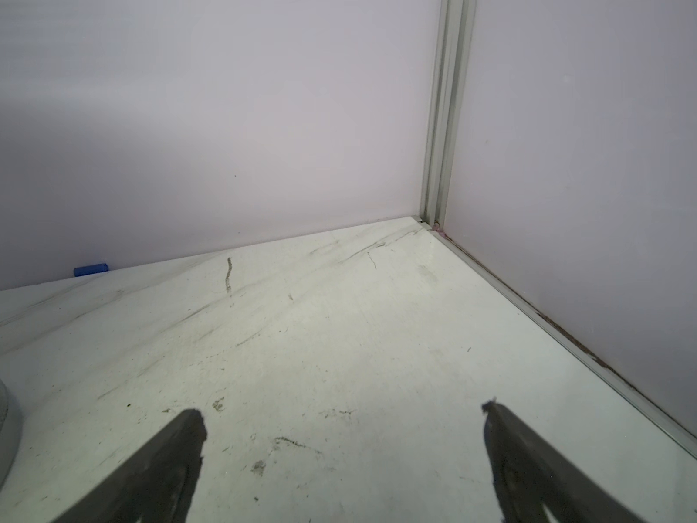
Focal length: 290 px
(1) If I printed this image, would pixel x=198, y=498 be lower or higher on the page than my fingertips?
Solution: lower
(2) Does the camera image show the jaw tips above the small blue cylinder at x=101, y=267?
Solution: no
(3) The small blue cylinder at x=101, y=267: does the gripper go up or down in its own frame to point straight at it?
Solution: down
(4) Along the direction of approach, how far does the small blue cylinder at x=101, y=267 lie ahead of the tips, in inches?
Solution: 11.1
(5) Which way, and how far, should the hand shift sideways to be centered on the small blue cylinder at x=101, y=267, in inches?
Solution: left: 12.3
